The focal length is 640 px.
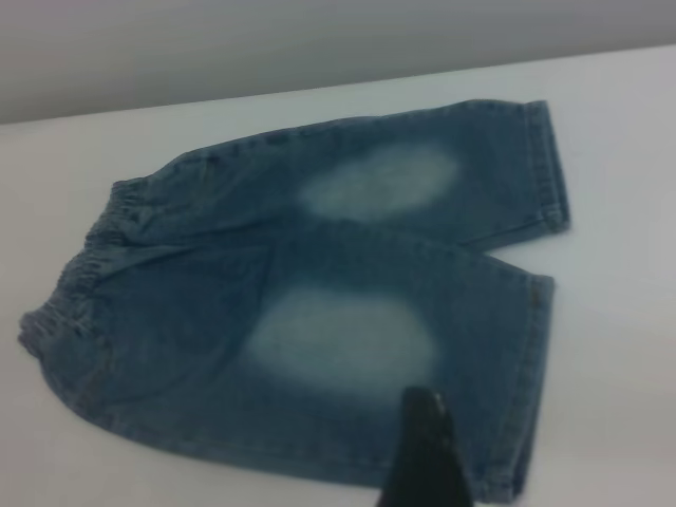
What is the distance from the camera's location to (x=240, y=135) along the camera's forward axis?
31.53 inches

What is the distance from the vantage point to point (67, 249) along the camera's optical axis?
0.750 metres

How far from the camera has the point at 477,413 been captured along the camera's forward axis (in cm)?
47.6

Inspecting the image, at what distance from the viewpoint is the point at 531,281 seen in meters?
0.537

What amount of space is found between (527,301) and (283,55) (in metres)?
0.489

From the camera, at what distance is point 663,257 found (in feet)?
1.720

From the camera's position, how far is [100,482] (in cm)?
52.4

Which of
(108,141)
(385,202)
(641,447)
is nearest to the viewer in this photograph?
(641,447)

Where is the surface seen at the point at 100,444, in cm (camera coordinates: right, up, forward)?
(-19.6, -15.7, 54.9)

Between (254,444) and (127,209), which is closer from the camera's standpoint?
(254,444)

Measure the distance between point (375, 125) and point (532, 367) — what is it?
0.324 metres

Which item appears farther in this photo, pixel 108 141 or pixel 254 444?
pixel 108 141

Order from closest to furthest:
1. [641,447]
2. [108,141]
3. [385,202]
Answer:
[641,447] → [385,202] → [108,141]

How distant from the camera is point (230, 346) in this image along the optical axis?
566mm

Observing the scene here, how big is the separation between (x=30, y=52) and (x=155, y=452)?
0.637 metres

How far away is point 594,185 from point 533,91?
0.153 metres

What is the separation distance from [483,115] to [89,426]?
1.586ft

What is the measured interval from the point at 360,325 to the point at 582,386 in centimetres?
17.9

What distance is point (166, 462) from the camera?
51.9cm

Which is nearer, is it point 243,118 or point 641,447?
point 641,447

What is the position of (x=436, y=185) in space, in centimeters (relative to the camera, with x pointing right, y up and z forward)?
(10.2, 7.2, 62.7)

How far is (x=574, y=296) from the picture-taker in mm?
525

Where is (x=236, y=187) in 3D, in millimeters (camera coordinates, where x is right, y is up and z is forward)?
(-103, 77, 688)
